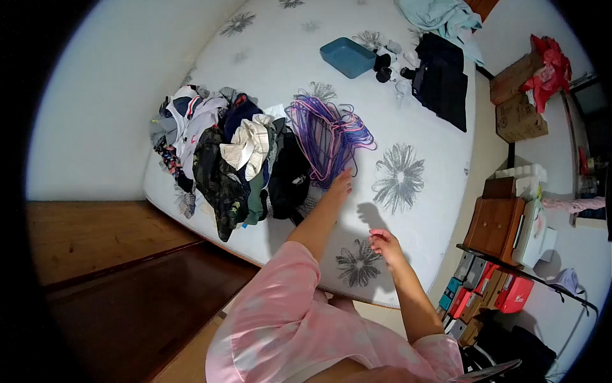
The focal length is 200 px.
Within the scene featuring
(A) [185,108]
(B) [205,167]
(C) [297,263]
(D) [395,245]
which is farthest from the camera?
(A) [185,108]

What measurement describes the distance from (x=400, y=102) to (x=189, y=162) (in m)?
1.039

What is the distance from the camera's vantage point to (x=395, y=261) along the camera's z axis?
0.453m

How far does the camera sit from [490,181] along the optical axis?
1242 mm

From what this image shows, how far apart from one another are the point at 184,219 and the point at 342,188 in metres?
0.846

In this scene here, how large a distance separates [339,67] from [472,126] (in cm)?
80.4

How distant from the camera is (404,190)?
827mm

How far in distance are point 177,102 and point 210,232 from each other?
2.242 ft

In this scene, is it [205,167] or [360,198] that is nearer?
[205,167]

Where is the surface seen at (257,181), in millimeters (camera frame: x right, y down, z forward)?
(-224, -55, 636)

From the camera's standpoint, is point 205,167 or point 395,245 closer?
point 395,245

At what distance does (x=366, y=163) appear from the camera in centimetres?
83.1

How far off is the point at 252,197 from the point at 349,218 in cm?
40.9

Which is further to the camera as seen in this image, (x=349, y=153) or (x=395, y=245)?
(x=349, y=153)

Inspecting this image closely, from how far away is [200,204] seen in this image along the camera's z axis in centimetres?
80.2

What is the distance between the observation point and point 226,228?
0.602 meters

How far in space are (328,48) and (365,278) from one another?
1.140 meters

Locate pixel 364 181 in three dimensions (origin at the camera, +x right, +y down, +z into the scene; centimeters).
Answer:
(17.4, -7.2, 82.9)

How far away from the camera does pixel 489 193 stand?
119.7cm

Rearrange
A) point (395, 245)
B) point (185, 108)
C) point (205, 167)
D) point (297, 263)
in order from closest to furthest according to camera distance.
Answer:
point (297, 263)
point (395, 245)
point (205, 167)
point (185, 108)

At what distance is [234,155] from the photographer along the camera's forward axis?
0.565 meters

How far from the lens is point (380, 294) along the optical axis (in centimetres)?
80.9

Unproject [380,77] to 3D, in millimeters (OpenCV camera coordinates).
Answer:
(287, -604, 821)
